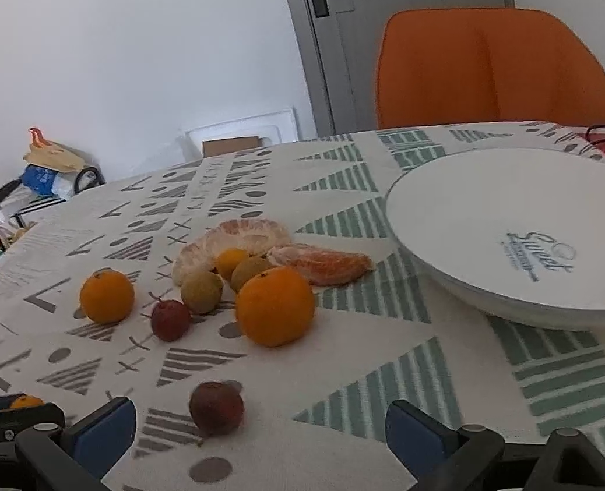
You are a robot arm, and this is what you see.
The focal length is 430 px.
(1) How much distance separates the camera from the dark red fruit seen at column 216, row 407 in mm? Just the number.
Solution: 175
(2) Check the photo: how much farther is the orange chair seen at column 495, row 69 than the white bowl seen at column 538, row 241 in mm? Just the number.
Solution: 458
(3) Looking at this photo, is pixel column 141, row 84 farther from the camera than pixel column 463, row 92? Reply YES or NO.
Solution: YES
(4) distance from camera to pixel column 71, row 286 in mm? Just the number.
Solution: 320
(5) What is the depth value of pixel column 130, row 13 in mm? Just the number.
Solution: 1509
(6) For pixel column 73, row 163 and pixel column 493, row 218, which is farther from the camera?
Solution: pixel column 73, row 163
